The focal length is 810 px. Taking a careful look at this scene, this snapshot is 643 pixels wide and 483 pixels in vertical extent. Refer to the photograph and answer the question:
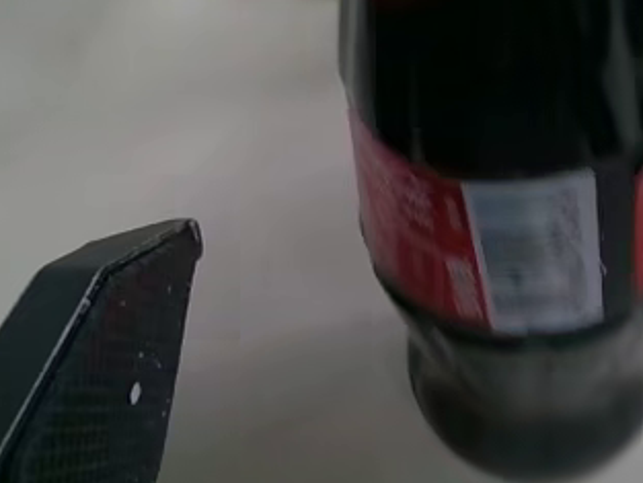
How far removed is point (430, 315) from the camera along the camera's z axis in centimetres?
13.1

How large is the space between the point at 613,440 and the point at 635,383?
0.044 feet

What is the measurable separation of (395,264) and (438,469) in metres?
0.07

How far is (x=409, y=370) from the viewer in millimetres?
188

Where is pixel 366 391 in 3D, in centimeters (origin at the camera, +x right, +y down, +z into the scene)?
(1.1, 3.4, 18.7)

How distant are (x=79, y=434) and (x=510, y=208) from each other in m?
0.06

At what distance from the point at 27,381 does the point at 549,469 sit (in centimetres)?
13.2

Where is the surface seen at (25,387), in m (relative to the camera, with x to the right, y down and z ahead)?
(-0.023, 0.011, 0.064)

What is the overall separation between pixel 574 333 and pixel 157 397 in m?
0.07

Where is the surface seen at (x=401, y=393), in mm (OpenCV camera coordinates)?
(19, 35, 186)

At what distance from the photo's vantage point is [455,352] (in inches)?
5.53

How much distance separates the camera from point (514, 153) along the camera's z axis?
0.10m

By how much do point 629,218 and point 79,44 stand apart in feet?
0.77

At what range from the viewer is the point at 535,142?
3.93 inches

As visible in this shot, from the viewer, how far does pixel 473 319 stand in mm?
126

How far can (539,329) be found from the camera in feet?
0.41

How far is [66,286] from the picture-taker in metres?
0.07

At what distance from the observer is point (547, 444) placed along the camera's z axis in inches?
6.70
